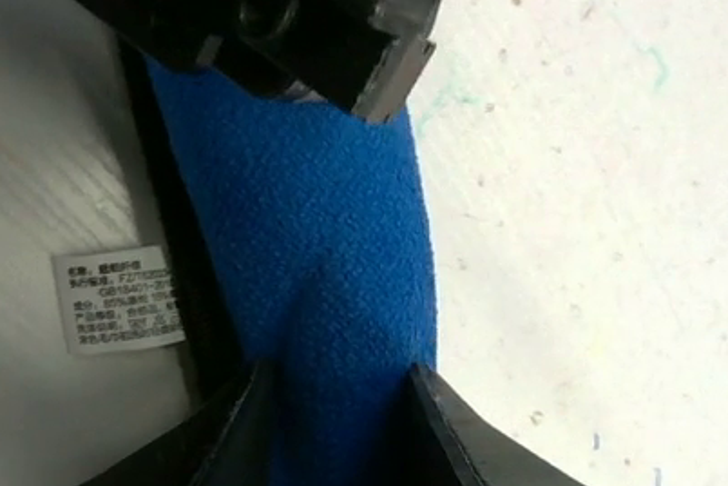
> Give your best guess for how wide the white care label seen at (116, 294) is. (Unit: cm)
2.4cm
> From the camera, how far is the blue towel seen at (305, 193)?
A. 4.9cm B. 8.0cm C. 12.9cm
C
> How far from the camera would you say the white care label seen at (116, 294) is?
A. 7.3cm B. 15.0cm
B
